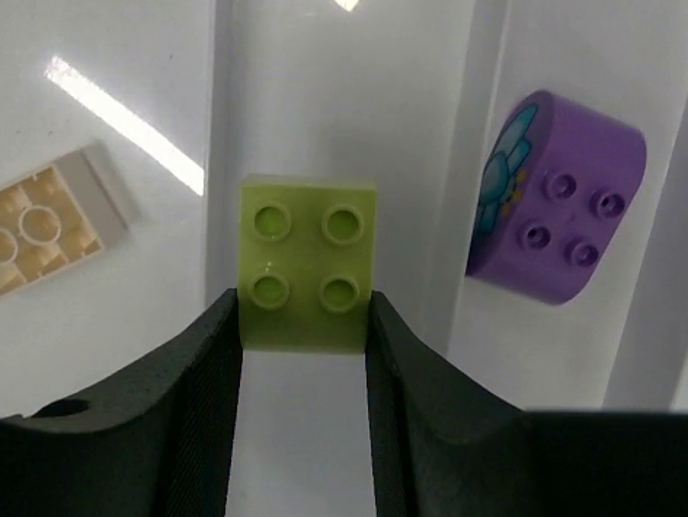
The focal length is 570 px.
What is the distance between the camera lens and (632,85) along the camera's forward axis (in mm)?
193

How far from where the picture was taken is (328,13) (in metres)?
0.179

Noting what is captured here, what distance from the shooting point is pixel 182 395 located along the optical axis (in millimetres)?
83

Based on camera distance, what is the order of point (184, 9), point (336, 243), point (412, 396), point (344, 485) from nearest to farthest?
point (412, 396) → point (336, 243) → point (184, 9) → point (344, 485)

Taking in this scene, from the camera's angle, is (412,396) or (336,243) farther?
(336,243)

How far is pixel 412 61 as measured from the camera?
0.186m

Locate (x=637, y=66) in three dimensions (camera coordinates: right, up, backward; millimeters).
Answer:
(99, 65, -191)

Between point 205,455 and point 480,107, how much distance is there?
134mm

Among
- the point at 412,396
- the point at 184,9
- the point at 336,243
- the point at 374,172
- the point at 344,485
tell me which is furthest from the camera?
the point at 344,485

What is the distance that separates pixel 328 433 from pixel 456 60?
0.151 m

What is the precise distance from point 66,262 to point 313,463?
12.7cm

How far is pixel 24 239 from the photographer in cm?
17.8

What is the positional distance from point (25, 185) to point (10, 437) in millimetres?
154

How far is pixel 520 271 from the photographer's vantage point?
0.174 m

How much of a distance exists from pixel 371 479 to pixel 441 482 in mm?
193

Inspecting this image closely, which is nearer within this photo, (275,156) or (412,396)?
(412,396)

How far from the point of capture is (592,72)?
0.626 ft

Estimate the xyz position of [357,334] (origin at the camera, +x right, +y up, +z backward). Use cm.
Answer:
(0.3, -1.8, -13.6)

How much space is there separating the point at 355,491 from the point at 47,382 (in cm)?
13.3

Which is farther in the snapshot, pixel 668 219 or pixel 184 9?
pixel 668 219

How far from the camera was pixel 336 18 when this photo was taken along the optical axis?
18.0 centimetres

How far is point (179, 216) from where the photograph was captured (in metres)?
0.199

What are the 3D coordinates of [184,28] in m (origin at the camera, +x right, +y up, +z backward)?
(-0.051, 0.074, -0.178)
